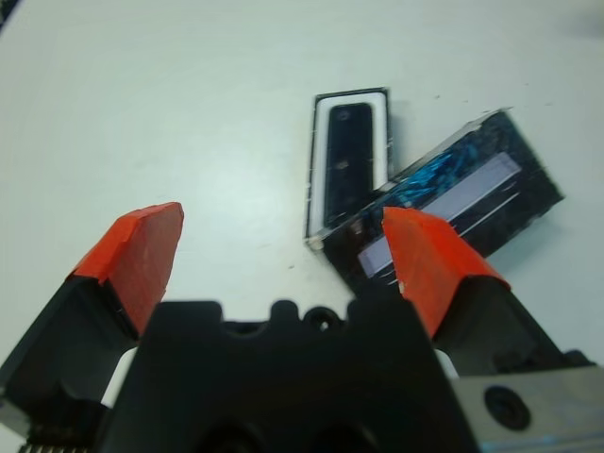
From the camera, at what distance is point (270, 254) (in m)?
0.19

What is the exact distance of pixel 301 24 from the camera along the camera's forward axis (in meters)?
0.25

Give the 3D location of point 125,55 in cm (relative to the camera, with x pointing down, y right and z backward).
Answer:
(-19.2, -16.7, -29.6)

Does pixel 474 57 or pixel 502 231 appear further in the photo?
pixel 474 57

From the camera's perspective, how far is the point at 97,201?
0.24m

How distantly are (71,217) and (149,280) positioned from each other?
20.5 centimetres

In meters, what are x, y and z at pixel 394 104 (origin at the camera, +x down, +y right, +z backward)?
(-0.093, 0.077, -0.198)

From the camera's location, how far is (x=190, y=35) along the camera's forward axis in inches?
11.01

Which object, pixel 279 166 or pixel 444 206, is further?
pixel 279 166

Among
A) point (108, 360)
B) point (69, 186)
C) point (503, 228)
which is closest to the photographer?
point (108, 360)

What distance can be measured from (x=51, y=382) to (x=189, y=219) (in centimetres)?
16.0

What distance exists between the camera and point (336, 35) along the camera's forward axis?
0.23 m

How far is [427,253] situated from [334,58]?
0.20 metres

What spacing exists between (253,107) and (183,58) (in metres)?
0.10

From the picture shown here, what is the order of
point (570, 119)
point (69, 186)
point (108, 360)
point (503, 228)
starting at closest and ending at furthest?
point (108, 360) → point (503, 228) → point (570, 119) → point (69, 186)

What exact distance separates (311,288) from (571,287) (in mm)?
133

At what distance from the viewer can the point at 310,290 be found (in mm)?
175

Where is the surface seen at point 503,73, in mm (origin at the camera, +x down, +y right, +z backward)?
(-109, 146, -186)

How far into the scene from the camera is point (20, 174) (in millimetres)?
279

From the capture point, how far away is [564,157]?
16.0 cm

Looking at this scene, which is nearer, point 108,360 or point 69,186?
point 108,360

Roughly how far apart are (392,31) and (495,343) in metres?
0.24

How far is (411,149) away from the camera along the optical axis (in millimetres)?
185
